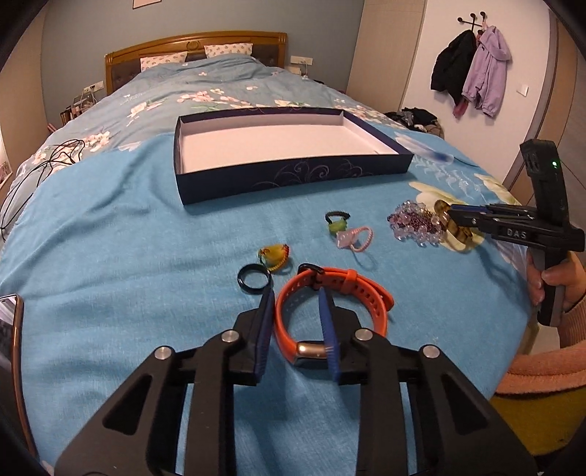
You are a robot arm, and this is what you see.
camera depth of point <435, 81>:
1169mm
open dark tray position in the image:
<293, 176>
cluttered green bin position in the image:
no cluttered green bin visible
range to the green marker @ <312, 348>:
can't see any green marker
